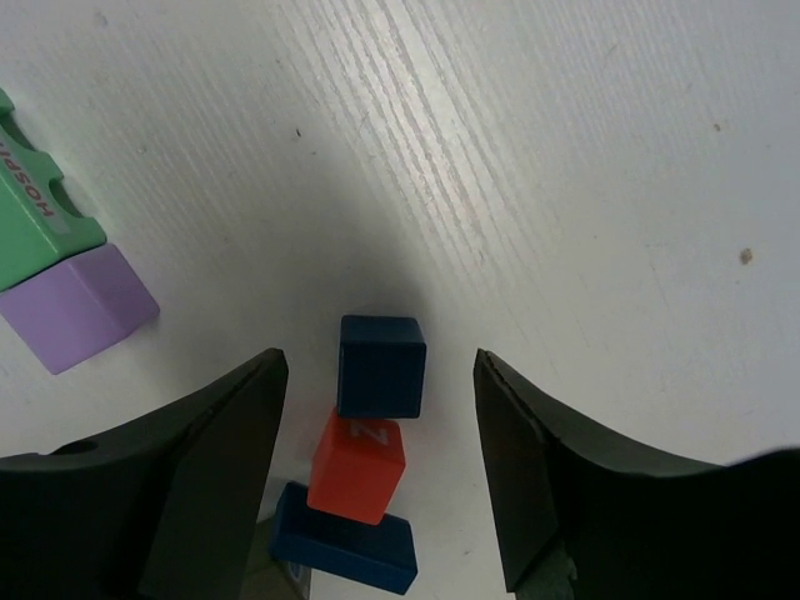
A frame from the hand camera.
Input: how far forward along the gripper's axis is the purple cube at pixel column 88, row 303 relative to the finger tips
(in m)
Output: approx. 0.016 m
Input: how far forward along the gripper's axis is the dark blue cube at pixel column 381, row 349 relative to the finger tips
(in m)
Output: approx. 0.013 m
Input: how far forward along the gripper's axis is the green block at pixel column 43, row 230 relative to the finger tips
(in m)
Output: approx. 0.029 m
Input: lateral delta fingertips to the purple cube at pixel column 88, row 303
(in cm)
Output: left: 9.2 cm
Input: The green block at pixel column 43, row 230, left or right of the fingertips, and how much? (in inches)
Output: left: 4.0 in
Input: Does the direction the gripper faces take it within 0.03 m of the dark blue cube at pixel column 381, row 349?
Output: yes
